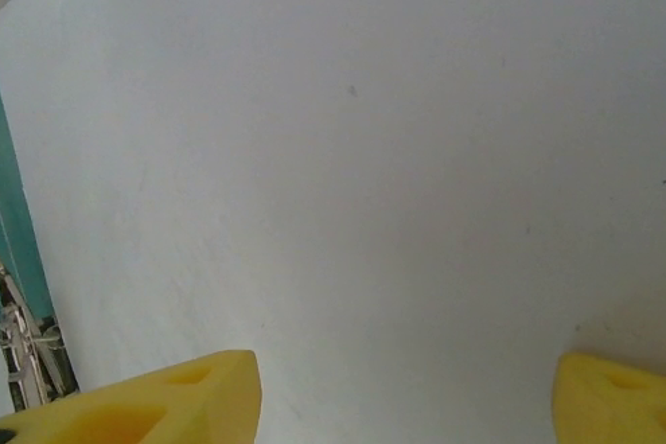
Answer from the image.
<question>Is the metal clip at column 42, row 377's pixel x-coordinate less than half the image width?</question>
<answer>yes</answer>
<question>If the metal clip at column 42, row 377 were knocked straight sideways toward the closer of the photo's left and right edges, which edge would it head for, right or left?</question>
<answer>left</answer>
